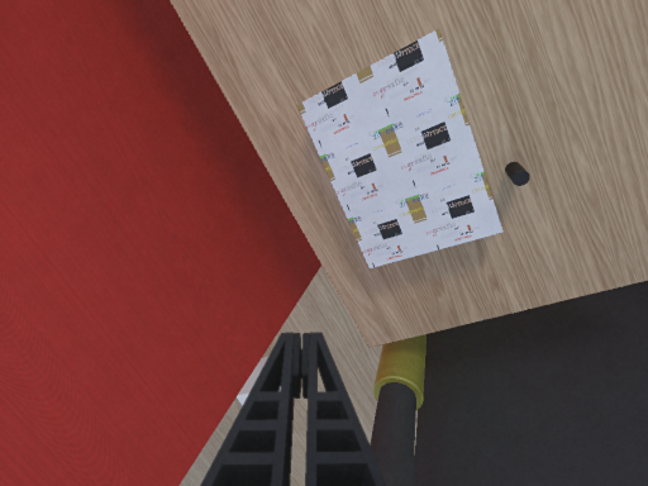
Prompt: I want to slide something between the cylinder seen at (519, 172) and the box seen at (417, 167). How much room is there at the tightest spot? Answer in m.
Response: around 0.025 m

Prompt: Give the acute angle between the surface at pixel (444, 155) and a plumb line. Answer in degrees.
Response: around 90 degrees

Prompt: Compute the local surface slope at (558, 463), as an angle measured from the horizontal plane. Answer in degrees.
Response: around 90 degrees

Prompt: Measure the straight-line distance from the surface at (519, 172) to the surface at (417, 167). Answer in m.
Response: around 0.114 m

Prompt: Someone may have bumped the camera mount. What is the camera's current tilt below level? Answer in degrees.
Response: around 60 degrees

